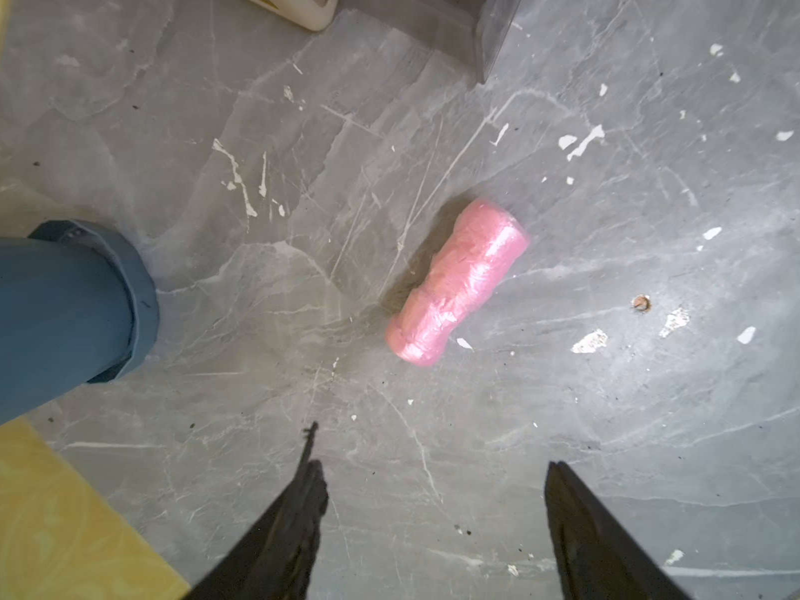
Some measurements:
How distant is the pink roll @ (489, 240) from the gripper fingertips?
[A] 7.2 centimeters [B] 12.1 centimeters [C] 20.4 centimeters
-> [B]
